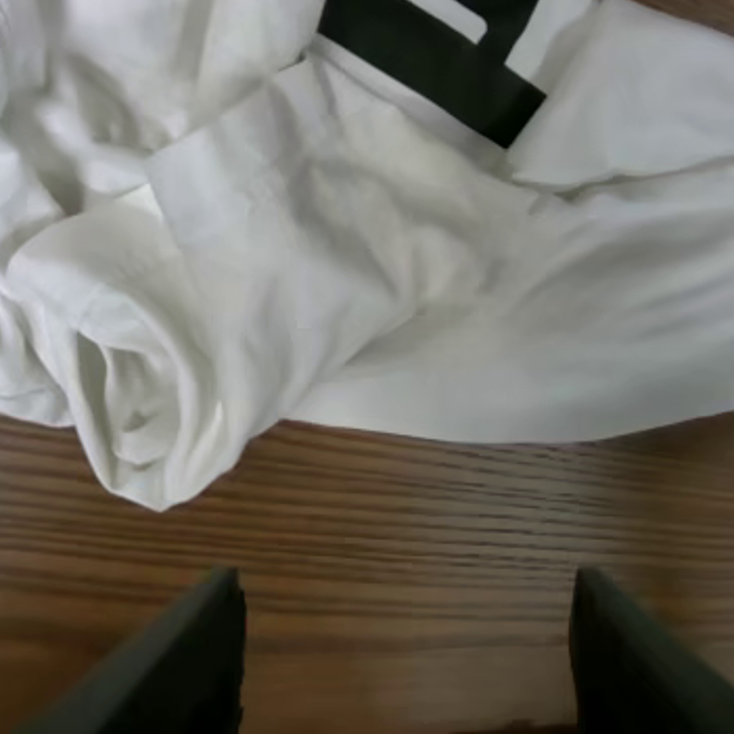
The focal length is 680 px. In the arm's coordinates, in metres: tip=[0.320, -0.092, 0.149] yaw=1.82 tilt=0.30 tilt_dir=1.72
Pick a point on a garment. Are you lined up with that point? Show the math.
Garment: pixel (228, 239)
Spot straight below the gripper: (298, 306)
Gap right in the picture ≈ -0.017 m
Gap up in the picture ≈ 0.022 m
Picture right, in the arm's axes = (cos(yaw), sin(yaw)) = (cos(1.82), sin(1.82)) = (-0.247, 0.969)
Picture up, in the arm's axes = (-sin(yaw), cos(yaw)) = (-0.969, -0.247)
Move = gap right · picture right + gap up · picture up = -0.017 · (-0.247, 0.969) + 0.022 · (-0.969, -0.247) = (-0.017, -0.022) m
Goal = tip + move = (0.320, -0.092) + (-0.017, -0.022) = (0.303, -0.114) m
Distance to move = √((-0.017)² + (-0.022)²) = 0.028 m
Lined up (within 0.02 m)? 0.028 ≥ 0.02, so no
